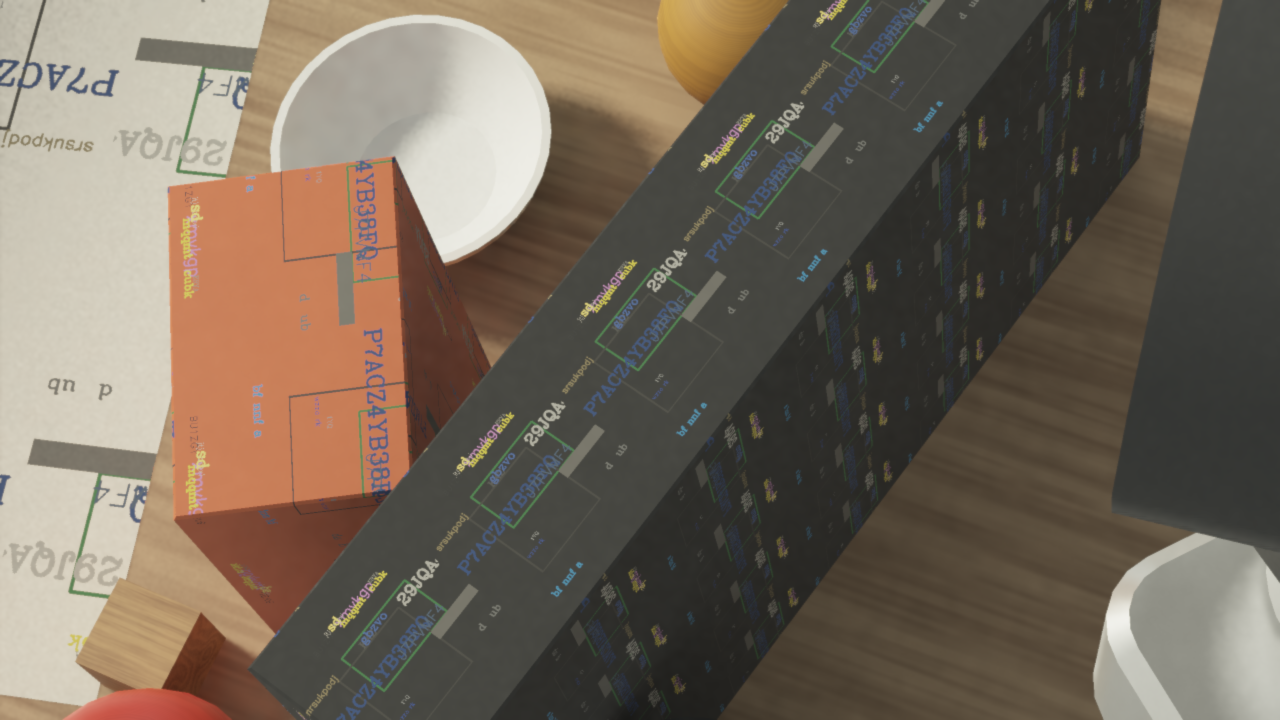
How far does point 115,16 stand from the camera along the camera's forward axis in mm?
921

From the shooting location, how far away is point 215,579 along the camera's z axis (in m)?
0.836

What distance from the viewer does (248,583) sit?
2.347 ft

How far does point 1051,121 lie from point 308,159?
0.269m

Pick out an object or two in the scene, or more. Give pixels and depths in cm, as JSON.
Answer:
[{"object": "block", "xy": [149, 643], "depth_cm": 79.9}, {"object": "box", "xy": [304, 365], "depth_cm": 67.5}]

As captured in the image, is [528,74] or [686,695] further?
[528,74]

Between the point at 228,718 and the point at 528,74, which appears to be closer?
the point at 228,718

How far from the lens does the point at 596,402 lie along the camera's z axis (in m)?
0.635

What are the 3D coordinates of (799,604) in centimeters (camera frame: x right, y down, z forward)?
(5.0, 7.6, 80.4)

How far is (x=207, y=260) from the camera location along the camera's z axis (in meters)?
0.690

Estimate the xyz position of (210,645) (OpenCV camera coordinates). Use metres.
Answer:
(-0.137, 0.091, 0.818)

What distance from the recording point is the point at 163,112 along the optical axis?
904 millimetres

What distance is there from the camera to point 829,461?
2.413ft

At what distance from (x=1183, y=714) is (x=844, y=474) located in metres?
0.298

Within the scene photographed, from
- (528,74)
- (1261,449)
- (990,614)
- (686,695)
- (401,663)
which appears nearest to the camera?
(1261,449)

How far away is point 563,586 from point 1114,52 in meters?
0.248

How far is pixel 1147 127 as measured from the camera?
0.858 metres

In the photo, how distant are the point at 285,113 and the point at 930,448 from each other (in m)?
0.242
